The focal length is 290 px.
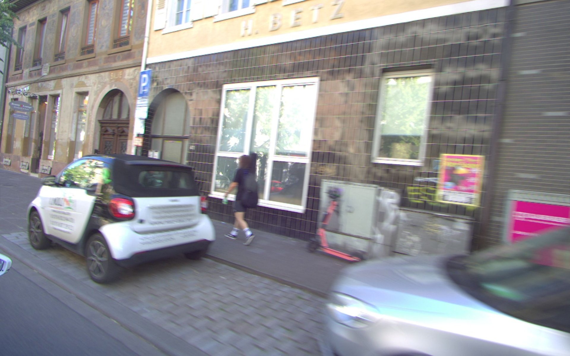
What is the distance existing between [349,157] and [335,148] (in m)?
0.37

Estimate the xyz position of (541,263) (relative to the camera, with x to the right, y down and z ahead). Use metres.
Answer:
(1.58, 0.46, 1.81)

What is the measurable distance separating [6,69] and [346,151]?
20740 mm

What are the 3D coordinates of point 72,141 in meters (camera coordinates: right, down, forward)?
(-9.11, -1.83, 12.51)

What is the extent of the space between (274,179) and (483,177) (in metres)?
4.26

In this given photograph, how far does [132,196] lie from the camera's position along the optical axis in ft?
11.9

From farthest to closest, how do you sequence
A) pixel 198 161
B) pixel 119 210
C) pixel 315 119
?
pixel 198 161
pixel 315 119
pixel 119 210

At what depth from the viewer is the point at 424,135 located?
5636 millimetres

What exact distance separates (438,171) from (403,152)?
817 millimetres

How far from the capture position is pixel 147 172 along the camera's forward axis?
377 cm

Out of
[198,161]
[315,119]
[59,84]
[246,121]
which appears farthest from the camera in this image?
[59,84]

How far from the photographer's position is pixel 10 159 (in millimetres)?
15662

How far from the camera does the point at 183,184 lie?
4.18 m

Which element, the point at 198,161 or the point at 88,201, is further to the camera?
the point at 198,161

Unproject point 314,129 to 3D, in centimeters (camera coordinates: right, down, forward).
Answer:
(63, -122, 656)

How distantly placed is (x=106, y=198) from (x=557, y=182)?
21.0ft

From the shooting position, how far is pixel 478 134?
16.5 feet

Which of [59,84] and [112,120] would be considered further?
[59,84]

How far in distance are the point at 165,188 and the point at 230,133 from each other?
4242 millimetres

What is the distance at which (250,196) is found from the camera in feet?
18.8

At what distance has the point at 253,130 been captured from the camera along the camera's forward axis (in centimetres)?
764

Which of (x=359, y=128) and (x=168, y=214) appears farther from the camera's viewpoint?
(x=359, y=128)

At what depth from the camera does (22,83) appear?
15.2 metres
